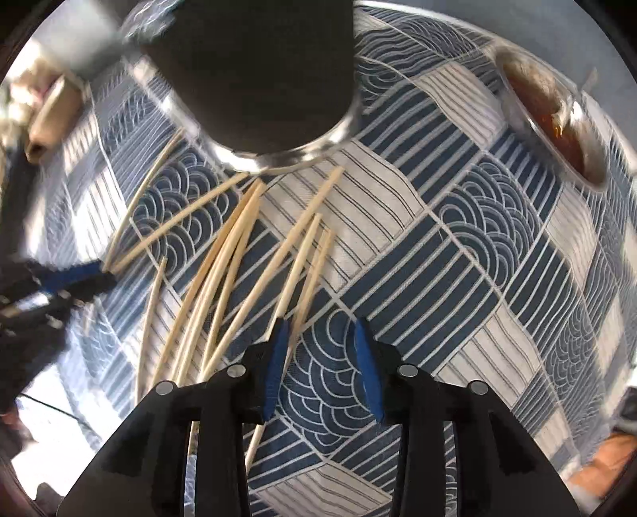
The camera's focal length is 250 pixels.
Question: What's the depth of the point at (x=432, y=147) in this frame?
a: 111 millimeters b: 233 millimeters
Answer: a

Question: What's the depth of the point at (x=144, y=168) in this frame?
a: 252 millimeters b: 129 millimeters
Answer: b

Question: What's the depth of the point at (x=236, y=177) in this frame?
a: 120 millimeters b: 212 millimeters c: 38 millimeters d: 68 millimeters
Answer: a

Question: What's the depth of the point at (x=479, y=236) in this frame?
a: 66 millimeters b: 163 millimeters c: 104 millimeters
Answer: c

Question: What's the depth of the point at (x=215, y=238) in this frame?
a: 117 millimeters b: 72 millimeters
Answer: a

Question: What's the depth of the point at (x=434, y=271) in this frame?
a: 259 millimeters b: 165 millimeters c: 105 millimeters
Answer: c

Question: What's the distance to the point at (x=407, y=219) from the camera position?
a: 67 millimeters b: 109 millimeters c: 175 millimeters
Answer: b

